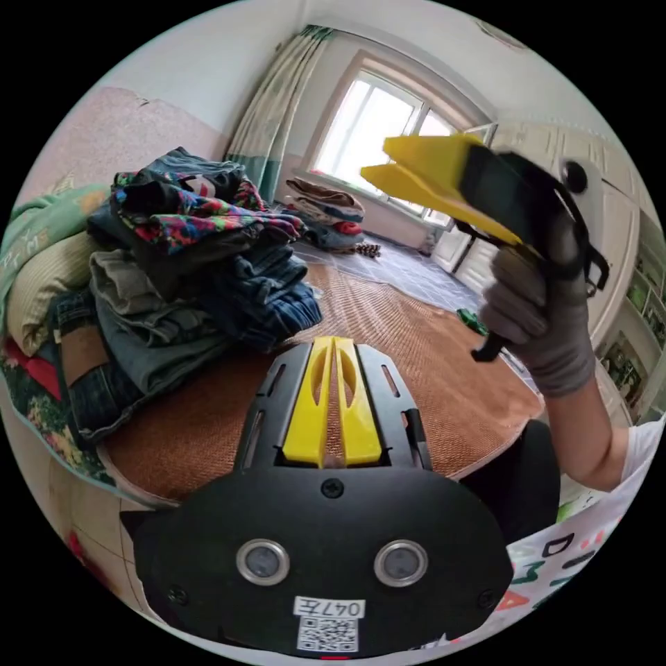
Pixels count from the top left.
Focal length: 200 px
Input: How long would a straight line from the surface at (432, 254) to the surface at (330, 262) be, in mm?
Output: 2841
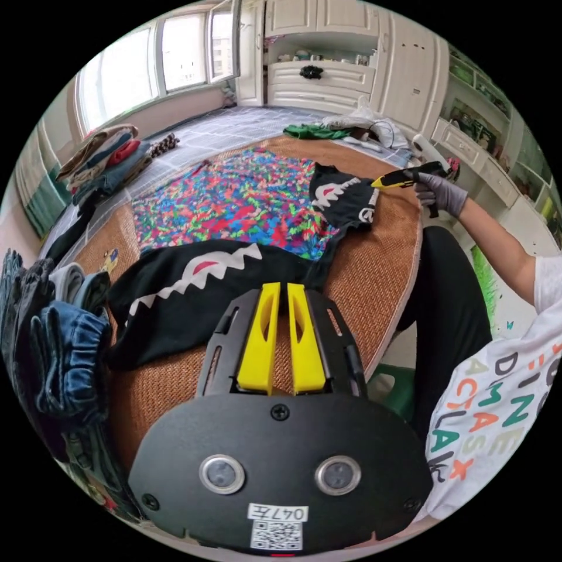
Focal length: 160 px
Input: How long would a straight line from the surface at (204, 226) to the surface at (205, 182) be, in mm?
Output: 282
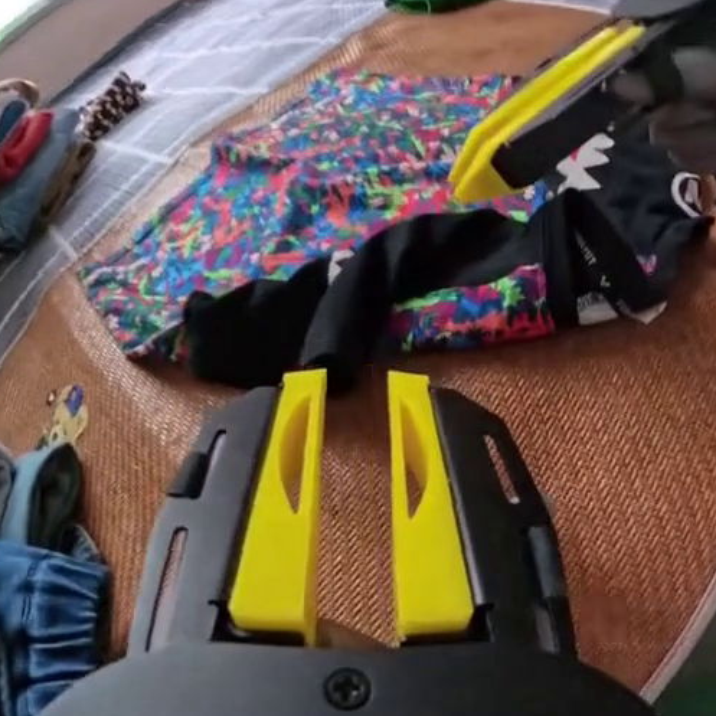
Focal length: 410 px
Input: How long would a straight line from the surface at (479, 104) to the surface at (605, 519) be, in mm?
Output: 579
